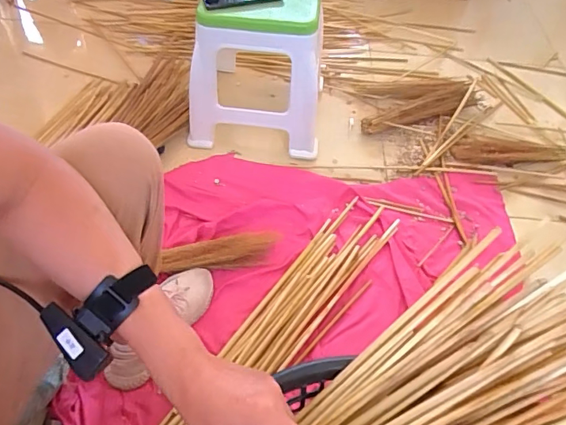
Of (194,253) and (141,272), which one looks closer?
(141,272)

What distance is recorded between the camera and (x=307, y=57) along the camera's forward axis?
93.5 cm

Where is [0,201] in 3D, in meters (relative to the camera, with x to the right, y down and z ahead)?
(-0.227, -0.009, 0.355)

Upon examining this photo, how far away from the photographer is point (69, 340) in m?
0.384

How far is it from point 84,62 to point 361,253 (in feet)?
3.524

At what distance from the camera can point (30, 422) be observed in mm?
695

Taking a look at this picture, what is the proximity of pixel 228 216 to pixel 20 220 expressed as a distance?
60.9 cm

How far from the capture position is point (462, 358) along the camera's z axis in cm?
56.5

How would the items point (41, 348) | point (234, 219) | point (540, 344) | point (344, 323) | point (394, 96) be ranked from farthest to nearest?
point (394, 96) > point (234, 219) > point (344, 323) > point (540, 344) > point (41, 348)

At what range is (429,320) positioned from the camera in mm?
581

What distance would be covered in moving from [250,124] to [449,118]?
0.543 metres

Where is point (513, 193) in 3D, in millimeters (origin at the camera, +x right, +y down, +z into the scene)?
(538, -48, 1104)

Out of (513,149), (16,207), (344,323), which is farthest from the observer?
(513,149)

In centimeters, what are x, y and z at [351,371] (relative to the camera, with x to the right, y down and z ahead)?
(8.4, 19.7, 59.2)

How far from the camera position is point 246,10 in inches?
35.54

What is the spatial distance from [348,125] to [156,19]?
0.743 meters

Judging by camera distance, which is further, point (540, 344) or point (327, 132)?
point (327, 132)

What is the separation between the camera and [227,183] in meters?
1.046

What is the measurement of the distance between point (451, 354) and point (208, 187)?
0.639 m

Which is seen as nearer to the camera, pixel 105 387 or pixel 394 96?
pixel 105 387

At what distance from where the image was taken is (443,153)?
1.140m

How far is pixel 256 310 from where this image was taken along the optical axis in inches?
33.97

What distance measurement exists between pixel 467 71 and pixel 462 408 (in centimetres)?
106.3
